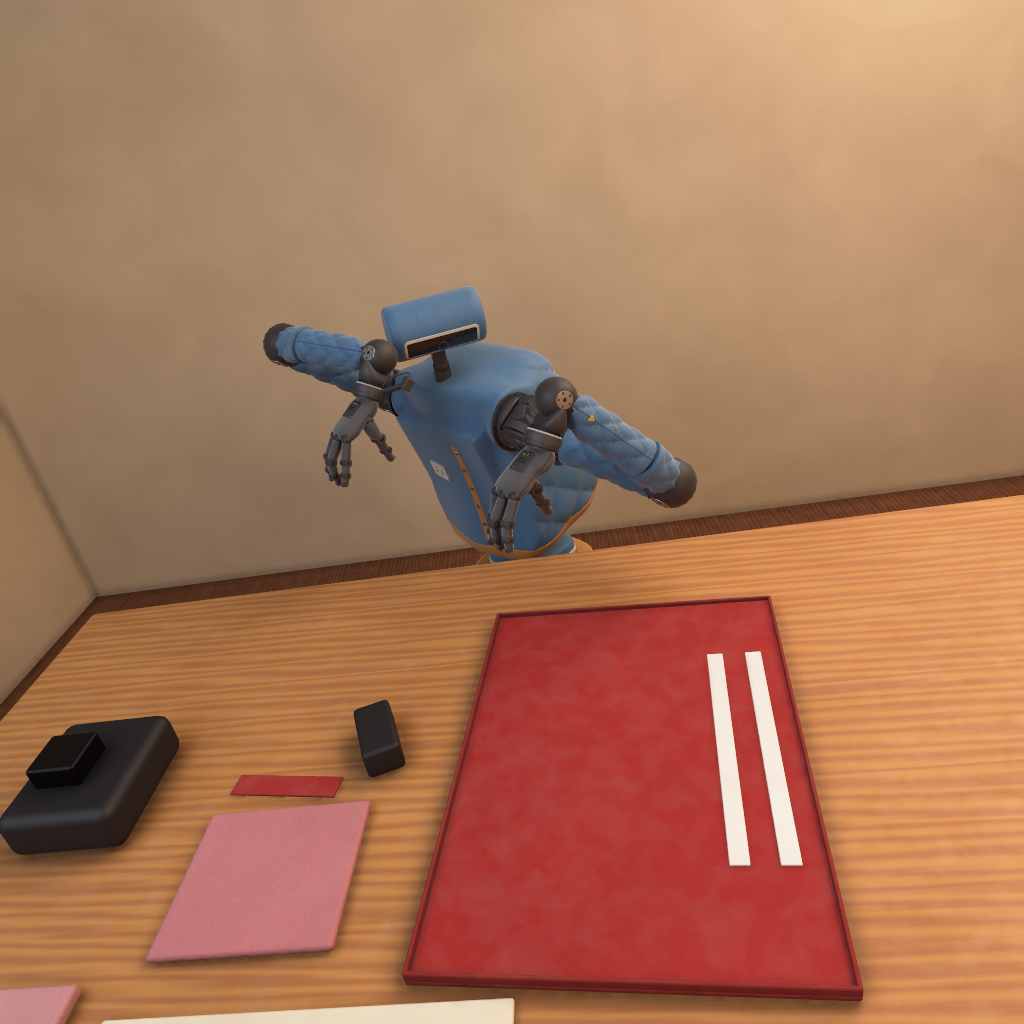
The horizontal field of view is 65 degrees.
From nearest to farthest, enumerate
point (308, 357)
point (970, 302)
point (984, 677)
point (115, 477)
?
point (984, 677) → point (308, 357) → point (970, 302) → point (115, 477)

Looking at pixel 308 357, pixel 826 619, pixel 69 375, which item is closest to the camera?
pixel 826 619

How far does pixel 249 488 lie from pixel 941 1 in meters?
2.810

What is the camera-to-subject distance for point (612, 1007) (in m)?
0.869

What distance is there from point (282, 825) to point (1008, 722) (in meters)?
1.034

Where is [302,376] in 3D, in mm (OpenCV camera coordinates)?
(-773, -500, 2960)

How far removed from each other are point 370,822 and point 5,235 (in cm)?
263.8

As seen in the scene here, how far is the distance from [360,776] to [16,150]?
99.93 inches

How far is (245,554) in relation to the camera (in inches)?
131.82

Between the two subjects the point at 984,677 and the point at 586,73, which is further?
the point at 586,73

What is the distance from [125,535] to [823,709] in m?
2.985

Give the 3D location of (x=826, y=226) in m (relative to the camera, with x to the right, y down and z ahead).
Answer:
(1.026, -0.932, 2.619)

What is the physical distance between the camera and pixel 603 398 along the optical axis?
115.75 inches

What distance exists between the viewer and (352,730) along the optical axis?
1.339m

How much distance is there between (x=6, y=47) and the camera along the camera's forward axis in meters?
2.495

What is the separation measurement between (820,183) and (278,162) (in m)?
1.747

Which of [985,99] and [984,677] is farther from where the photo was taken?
[985,99]

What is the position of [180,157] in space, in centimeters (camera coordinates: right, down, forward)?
(-108.3, -115.8, 262.1)

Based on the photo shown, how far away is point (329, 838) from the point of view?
44.49 inches

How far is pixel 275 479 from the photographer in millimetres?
3172

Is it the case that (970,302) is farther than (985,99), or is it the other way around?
(970,302)

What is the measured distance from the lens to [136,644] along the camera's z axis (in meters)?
1.704

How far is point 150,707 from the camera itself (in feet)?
4.915
